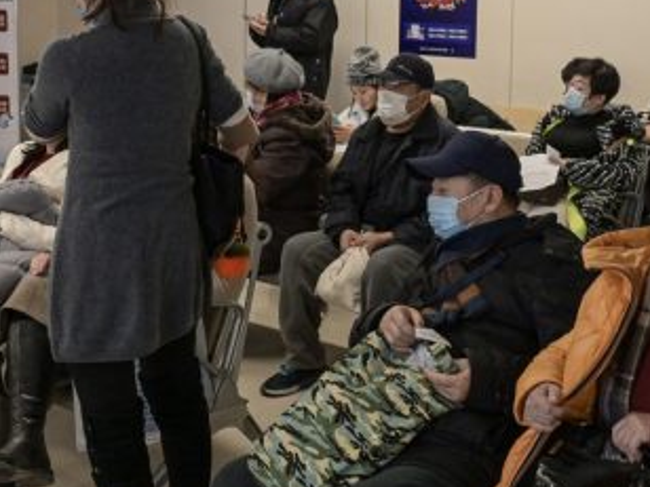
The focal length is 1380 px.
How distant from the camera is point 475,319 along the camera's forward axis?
2.74m

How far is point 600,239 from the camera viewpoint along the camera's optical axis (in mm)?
2591

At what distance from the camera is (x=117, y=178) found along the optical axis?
2.92m

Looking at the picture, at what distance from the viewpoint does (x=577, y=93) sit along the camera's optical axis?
5795 mm

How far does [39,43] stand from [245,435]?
775 centimetres

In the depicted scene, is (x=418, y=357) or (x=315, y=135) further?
(x=315, y=135)

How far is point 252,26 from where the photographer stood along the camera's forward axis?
7.98 metres

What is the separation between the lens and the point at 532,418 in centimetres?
245

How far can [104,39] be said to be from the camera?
113 inches

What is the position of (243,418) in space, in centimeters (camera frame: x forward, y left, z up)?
(407, 24, -52)

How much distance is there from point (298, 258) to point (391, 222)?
43 centimetres

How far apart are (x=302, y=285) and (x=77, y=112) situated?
7.49 ft

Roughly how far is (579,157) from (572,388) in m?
3.49

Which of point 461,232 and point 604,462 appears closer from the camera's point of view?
point 604,462

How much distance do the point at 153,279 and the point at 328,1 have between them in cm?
525

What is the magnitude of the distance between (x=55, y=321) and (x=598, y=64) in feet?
11.3

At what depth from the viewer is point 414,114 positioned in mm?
4853

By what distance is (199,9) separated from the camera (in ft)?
33.0

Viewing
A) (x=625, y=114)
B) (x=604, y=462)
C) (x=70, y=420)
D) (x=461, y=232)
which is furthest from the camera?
(x=625, y=114)

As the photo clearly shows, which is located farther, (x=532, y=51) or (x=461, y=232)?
(x=532, y=51)

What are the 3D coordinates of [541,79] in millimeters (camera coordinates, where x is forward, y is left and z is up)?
(7768, -1223, 929)

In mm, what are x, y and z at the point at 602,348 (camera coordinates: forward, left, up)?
(2400, -487, -185)

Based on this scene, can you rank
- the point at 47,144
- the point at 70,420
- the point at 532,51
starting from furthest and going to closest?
the point at 532,51 > the point at 70,420 > the point at 47,144
